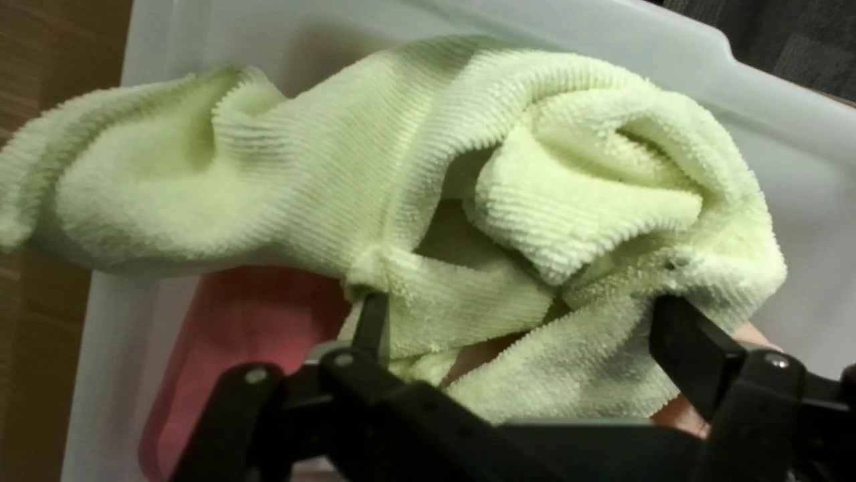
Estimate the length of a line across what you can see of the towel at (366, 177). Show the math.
Real size ~ 20.0 cm
Edges: (117, 88), (751, 314)
Apparent size = sqrt((751 - 117)**2 + (314 - 88)**2) = 673 px
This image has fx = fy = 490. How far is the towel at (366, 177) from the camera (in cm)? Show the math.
Distance from the camera = focal length * real size / apparent size = 490 * 20.0 / 673 = 14.6 cm
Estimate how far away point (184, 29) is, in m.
0.160
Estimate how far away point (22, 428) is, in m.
0.311
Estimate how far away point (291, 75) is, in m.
0.225
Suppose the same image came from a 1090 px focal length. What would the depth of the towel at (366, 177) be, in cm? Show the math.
Distance from the camera = focal length * real size / apparent size = 1090 * 20.0 / 673 = 32.4 cm
